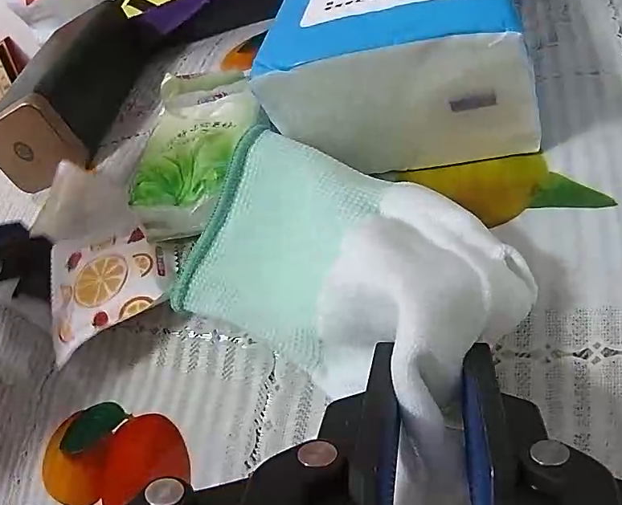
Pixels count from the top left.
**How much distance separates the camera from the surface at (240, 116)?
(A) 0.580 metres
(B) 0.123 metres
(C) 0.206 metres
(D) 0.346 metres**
(C)

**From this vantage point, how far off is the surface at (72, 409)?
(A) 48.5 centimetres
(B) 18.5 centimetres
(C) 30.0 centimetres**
(B)

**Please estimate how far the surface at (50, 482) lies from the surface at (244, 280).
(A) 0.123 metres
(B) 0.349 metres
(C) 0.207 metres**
(A)

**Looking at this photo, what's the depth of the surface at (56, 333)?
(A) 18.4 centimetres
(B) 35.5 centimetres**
(A)

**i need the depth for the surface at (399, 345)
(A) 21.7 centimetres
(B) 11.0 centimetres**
(B)

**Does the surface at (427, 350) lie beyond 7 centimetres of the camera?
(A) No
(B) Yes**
(B)

